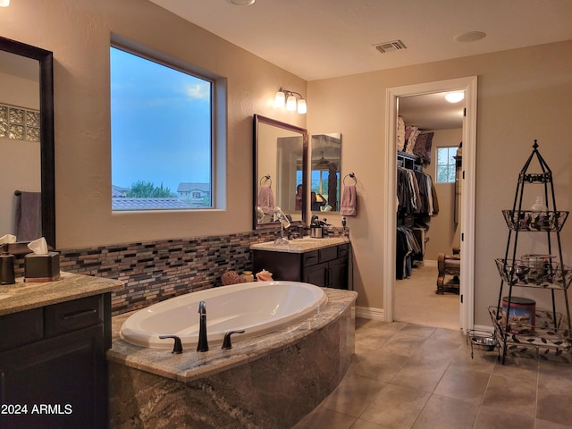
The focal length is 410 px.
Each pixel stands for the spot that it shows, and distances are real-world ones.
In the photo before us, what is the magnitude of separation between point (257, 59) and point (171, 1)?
3.80ft

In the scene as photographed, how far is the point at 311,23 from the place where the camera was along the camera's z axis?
3.04 m

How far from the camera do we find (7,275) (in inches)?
72.3

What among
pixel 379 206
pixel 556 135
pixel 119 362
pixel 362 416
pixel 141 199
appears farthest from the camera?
pixel 379 206

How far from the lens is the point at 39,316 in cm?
160

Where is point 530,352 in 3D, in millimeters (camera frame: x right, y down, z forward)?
(1944, 1098, 3266)

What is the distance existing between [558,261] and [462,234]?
76 cm

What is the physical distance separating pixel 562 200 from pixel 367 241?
1.71 m

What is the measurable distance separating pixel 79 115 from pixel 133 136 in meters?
0.52

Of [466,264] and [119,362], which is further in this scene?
[466,264]

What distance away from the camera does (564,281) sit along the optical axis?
3053mm

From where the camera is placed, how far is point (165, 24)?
2814mm

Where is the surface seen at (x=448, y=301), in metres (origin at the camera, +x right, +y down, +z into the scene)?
(1.97, 1.06, 4.98)

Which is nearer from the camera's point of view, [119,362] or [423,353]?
[119,362]

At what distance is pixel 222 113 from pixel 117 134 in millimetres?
966

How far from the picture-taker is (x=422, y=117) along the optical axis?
20.9 feet

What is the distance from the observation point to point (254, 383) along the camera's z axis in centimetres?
194

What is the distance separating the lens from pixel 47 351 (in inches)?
64.4

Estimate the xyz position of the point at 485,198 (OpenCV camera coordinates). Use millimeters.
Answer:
(1777, -139, 3652)

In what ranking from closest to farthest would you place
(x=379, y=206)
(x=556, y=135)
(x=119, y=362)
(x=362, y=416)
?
(x=119, y=362), (x=362, y=416), (x=556, y=135), (x=379, y=206)

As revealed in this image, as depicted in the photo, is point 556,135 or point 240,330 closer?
point 240,330

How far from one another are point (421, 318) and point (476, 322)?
629 millimetres

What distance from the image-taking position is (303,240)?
4074 millimetres
